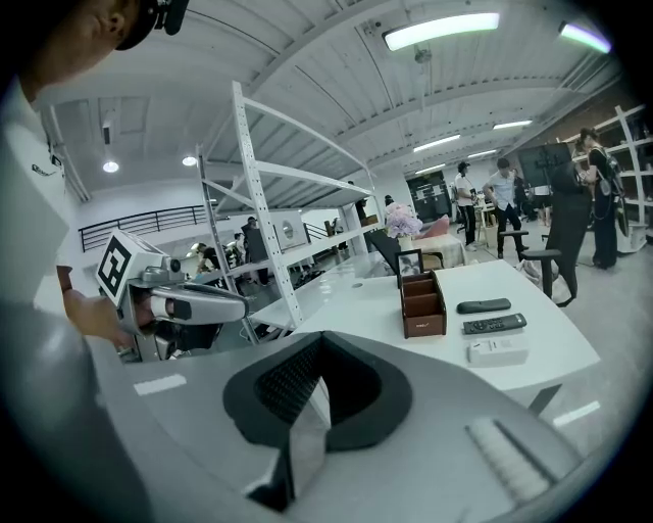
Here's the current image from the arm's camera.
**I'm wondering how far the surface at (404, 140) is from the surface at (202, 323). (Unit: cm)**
480.9 centimetres.

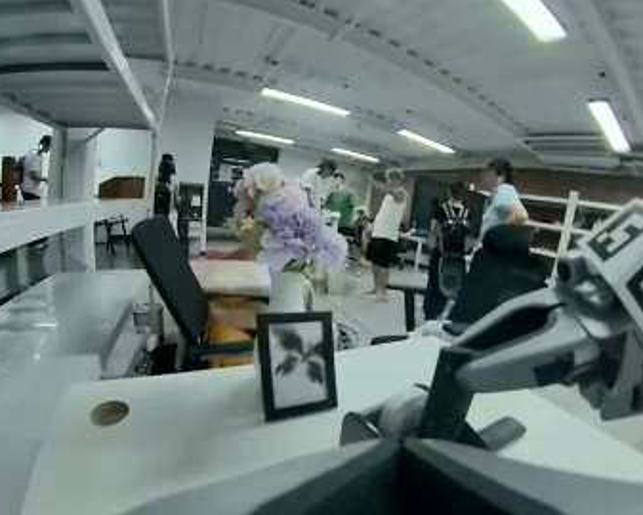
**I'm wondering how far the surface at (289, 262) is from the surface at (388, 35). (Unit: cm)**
316.3 centimetres.

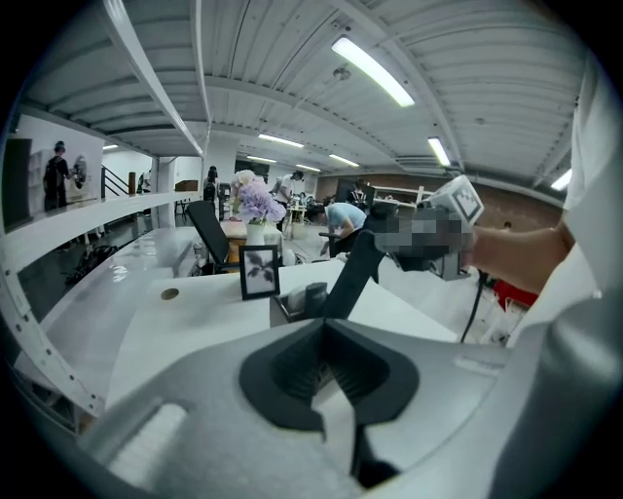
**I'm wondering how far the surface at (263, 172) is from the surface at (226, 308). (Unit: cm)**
589.3 centimetres.

